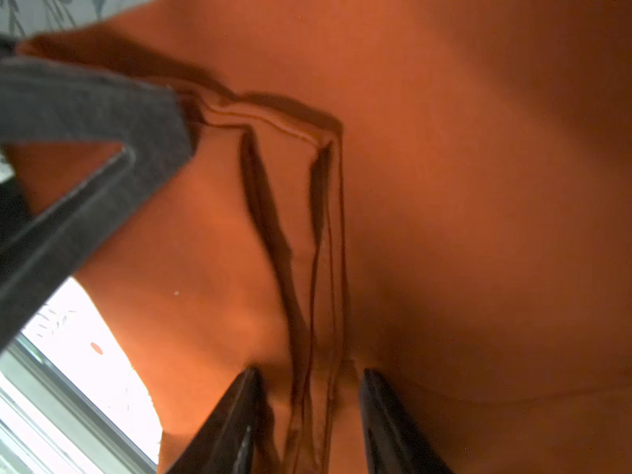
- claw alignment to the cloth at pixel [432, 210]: right: 34 mm, up: 59 mm
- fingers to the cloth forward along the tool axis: 11 mm
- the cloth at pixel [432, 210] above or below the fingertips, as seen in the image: above
